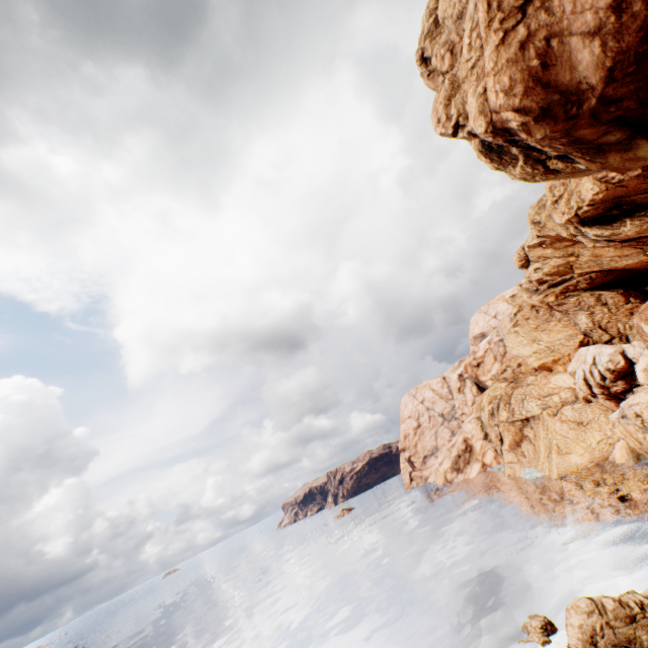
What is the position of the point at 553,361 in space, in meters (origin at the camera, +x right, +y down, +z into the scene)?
(41.25, 6.83, 58.28)

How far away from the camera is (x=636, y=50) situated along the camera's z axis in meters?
10.7

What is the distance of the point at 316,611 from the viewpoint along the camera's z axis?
4359cm

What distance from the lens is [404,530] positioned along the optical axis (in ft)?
197

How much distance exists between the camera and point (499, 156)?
64.7 feet

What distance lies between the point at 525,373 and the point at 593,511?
40.7 metres

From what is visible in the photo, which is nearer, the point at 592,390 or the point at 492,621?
the point at 492,621

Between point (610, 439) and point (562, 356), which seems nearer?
point (610, 439)

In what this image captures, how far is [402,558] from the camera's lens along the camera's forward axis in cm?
4675

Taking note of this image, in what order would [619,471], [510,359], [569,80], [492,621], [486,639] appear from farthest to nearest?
[510,359] → [619,471] → [492,621] → [486,639] → [569,80]

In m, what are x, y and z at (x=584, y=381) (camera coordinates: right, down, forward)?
(38.22, 8.39, 47.50)

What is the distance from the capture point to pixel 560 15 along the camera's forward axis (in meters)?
11.5

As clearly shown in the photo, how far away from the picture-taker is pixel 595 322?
4891cm

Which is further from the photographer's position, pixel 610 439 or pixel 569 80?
pixel 610 439

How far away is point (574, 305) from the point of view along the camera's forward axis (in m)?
49.8

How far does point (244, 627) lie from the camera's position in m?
51.6

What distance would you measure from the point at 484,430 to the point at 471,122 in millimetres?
67025

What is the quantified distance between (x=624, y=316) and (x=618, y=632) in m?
43.0

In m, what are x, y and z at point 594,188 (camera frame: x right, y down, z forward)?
(23.99, -11.97, 28.70)

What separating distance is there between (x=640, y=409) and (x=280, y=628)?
5306cm

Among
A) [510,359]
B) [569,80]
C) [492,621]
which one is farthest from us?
[510,359]

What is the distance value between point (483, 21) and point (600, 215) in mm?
26702

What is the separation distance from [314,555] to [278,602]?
2343 centimetres
